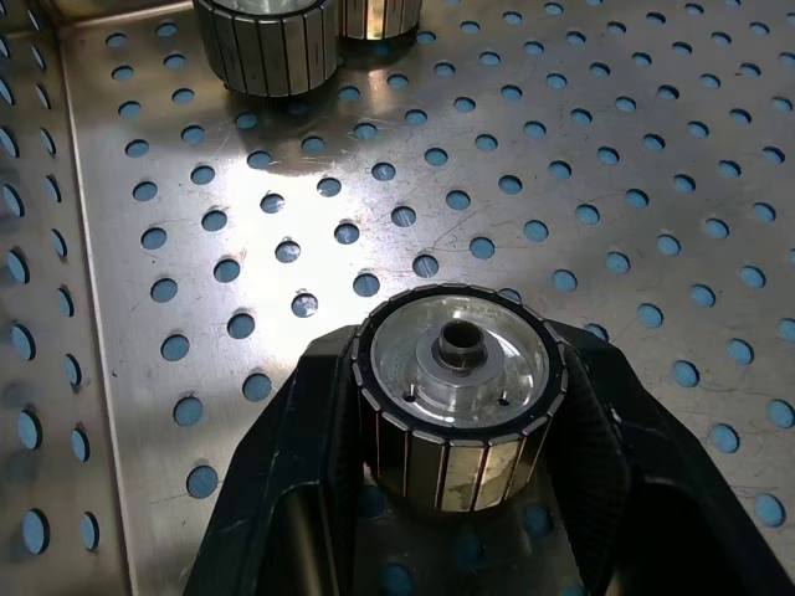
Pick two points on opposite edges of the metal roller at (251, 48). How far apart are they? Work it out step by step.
Physical span ~ 3.5 cm
Edges: (205, 48), (336, 48)
Span in the image = 336 - 205 = 131 px
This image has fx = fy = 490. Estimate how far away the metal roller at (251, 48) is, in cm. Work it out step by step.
Depth = focal length * physical span / span in the image = 490 * 3.5 / 131 = 13.1 cm
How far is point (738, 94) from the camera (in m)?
0.156
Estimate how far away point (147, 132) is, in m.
0.140
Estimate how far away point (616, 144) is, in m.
0.145
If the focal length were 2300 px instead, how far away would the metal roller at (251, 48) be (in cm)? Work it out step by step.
Depth = focal length * physical span / span in the image = 2300 * 3.5 / 131 = 61.5 cm
